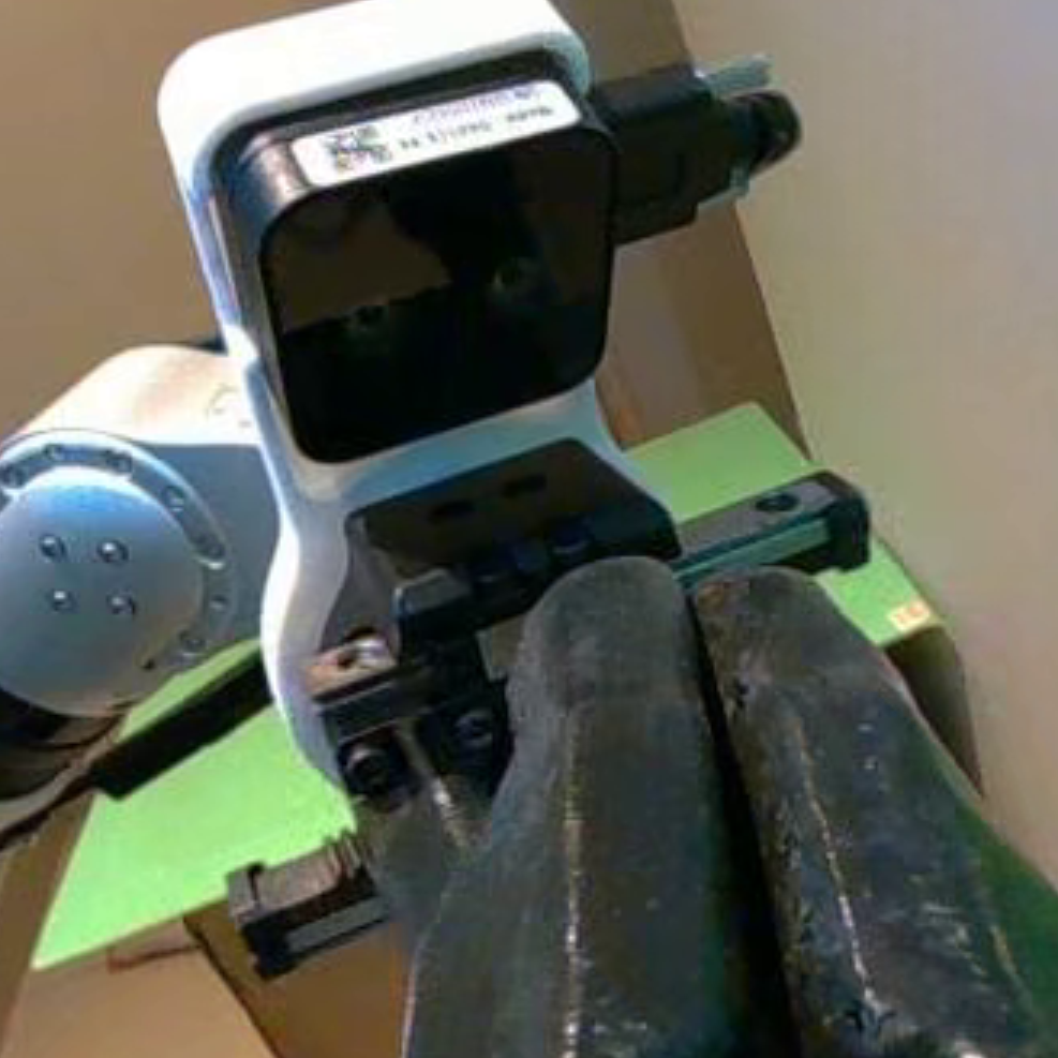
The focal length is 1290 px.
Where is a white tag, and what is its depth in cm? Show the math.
Pixel: (477, 120)
Endpoints: (299, 165), (571, 98)
Size in the image = sqrt((571 - 299)^2 + (165 - 98)^2) = 280 px
Actual size: about 3.3 cm
Distance = focal length * actual size / size in the image = 1290 * 3.3 / 280 = 15.2 cm
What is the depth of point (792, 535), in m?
0.186
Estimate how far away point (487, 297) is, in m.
0.164
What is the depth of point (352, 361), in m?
0.163
